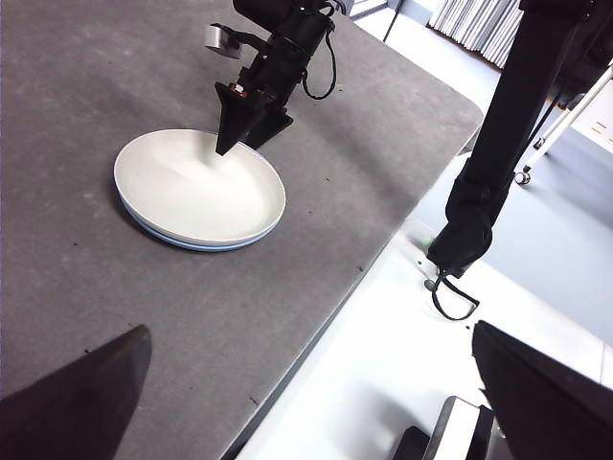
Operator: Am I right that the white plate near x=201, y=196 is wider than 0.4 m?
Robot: no
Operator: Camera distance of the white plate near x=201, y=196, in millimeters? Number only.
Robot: 545
